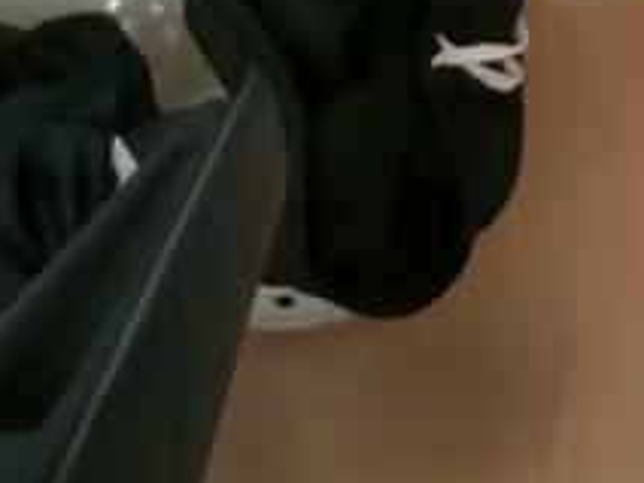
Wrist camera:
**Which one is deeper in the image, the surface at (438, 126) or the surface at (609, 329)?
A. the surface at (438, 126) B. the surface at (609, 329)**
B

**In this picture, how far from the camera is the surface at (527, 329)?
A. 31.1 centimetres B. 135.7 centimetres C. 50.8 centimetres D. 83.0 centimetres**
D

**camera distance: the surface at (475, 454) less than the surface at (420, 89)?
A. Yes B. No**
B

**The surface at (405, 202) is how far from the camera?
A. 108.3 centimetres B. 53.2 centimetres C. 75.9 centimetres**
B

